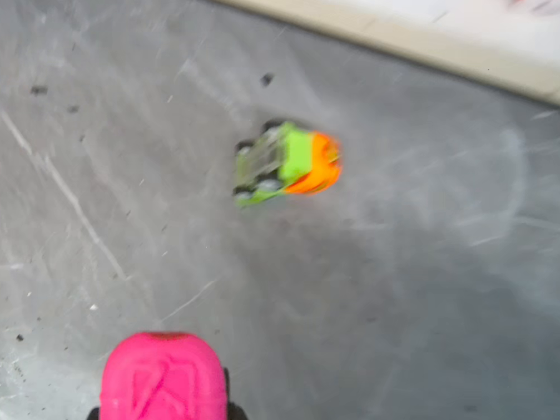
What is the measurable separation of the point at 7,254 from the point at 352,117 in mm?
213

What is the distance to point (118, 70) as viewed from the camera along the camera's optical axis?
0.707ft

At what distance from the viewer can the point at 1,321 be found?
0.165 m

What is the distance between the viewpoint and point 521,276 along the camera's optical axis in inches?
9.54

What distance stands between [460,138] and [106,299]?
21.8cm

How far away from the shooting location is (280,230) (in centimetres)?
21.6

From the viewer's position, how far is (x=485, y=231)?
0.244m

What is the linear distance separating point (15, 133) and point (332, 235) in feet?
0.631

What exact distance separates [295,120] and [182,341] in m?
0.179

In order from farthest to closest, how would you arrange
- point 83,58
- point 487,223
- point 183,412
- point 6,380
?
point 487,223
point 83,58
point 6,380
point 183,412

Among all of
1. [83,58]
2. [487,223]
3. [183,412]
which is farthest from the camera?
[487,223]

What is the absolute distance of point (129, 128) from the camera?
0.684 ft

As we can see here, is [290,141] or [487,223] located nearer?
[290,141]

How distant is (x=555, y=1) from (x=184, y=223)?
0.182 m

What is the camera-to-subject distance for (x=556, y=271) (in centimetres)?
24.8

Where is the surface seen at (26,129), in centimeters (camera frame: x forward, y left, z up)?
(19.2, 14.9, 4.6)

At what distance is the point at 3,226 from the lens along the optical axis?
17.6cm

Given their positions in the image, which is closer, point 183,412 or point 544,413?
point 183,412

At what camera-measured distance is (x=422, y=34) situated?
0.188 meters

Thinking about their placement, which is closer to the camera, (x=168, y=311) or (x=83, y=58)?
(x=168, y=311)

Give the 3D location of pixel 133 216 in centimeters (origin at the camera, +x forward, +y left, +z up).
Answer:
(19.7, 8.1, -0.3)

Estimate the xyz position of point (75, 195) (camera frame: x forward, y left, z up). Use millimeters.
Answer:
(191, 114, 8)

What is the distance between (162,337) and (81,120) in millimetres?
175
